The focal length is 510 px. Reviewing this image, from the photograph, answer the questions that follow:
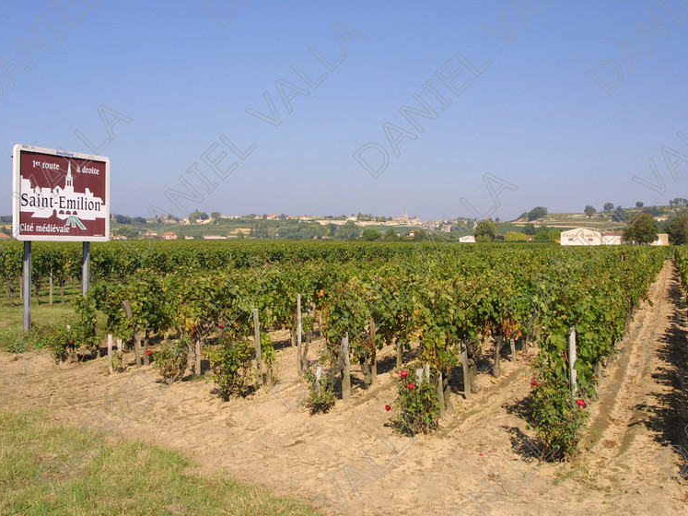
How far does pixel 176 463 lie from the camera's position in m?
6.12

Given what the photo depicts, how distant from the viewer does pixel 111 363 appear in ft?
35.6

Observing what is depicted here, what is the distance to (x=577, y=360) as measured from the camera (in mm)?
6764

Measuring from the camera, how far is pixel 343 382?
28.2ft

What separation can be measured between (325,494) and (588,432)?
3898 mm

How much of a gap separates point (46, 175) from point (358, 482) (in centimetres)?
1287

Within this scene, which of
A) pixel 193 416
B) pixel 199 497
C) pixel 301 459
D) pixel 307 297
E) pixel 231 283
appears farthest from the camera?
pixel 307 297

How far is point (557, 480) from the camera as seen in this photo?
562 cm

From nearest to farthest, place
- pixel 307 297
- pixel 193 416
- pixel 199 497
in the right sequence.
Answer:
pixel 199 497 → pixel 193 416 → pixel 307 297

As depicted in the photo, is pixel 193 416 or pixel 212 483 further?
pixel 193 416

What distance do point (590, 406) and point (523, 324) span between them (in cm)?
284

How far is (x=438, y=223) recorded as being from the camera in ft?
144

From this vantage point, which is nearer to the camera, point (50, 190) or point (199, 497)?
point (199, 497)

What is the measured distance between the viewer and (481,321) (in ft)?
29.2

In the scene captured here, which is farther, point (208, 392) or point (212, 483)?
point (208, 392)

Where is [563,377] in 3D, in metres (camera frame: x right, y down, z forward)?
(2.81, 1.53, 6.51)

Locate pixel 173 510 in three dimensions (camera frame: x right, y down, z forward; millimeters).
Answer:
(-1636, 2423, 4939)

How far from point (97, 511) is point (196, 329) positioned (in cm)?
533

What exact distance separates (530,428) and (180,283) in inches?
301

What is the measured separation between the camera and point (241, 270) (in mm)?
11051

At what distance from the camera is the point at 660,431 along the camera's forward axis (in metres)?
6.91

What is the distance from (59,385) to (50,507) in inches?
233

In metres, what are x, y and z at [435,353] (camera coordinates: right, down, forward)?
(1.33, 1.40, 7.46)
